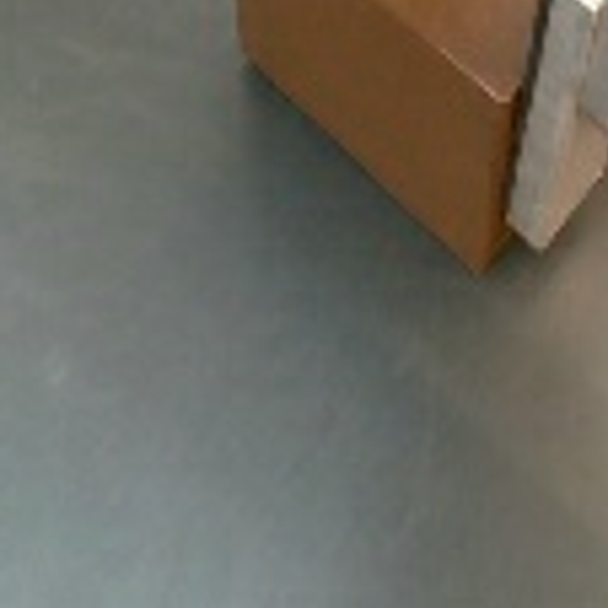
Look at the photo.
(1) Okay, the spot at 126,594 versus the stem near 363,45: which one's closer to the camera? Reply in plain English.
Solution: The spot at 126,594 is in front.
(2) Between the spot at 255,454 and the stem near 363,45, how far is it? [meters] Reply in plain English.
Solution: Roughly 0.057 m in a straight line.
(3) What's the distance from my viewpoint to the spot at 147,325? [meters] Reply in plain English.
Solution: 0.139 m from the camera.
(4) If I'm looking through this camera, how far away is the spot at 260,34? [meters] Reply in plain English.
Solution: Its depth is about 0.164 m.
